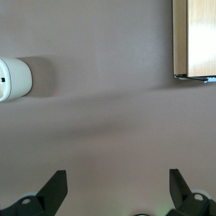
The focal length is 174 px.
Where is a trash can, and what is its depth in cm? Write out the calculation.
Location: (12, 79)
Edge pixels: (8, 58), (8, 99)
Span in pixels = 99 - 58 = 41 px
Actual span ≈ 11.7 cm
Depth = focal length * actual span / span in pixels = 174 * 11.7 / 41 = 49.7 cm
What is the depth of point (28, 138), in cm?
63.3
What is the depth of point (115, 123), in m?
0.619
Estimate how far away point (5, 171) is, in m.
0.660
